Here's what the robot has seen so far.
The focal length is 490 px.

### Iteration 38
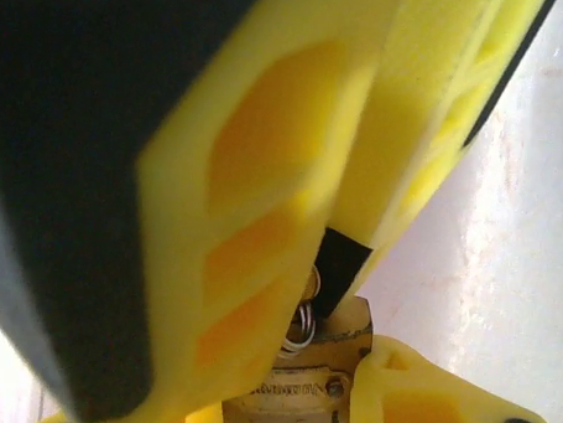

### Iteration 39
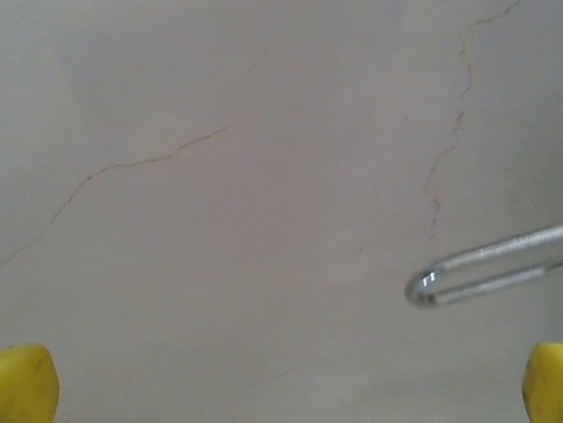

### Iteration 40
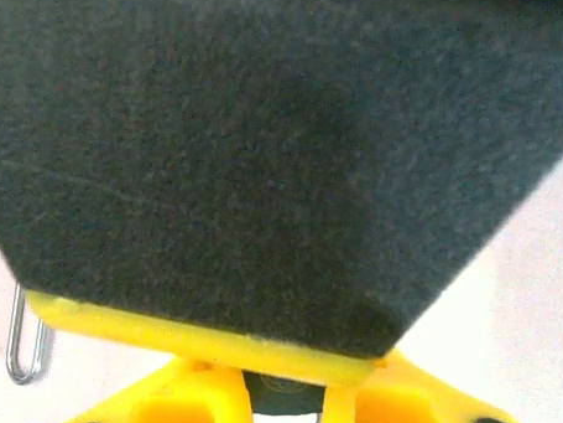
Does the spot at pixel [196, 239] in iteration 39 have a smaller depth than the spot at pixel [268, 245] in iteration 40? no
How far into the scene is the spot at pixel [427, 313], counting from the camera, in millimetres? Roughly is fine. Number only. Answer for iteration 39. 187
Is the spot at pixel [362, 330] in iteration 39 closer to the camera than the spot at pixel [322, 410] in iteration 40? no
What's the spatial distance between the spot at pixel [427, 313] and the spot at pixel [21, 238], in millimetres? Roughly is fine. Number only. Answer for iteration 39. 166
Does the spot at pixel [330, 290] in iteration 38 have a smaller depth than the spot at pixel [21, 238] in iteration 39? yes
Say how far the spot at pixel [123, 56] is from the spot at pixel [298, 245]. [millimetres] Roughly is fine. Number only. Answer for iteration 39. 157
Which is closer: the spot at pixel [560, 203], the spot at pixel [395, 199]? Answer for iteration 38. spot at pixel [395, 199]
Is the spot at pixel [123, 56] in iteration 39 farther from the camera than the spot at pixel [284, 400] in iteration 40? yes
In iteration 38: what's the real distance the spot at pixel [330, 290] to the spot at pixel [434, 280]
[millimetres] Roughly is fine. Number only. 105
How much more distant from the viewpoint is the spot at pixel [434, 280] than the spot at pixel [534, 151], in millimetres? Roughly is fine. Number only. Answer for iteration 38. 26
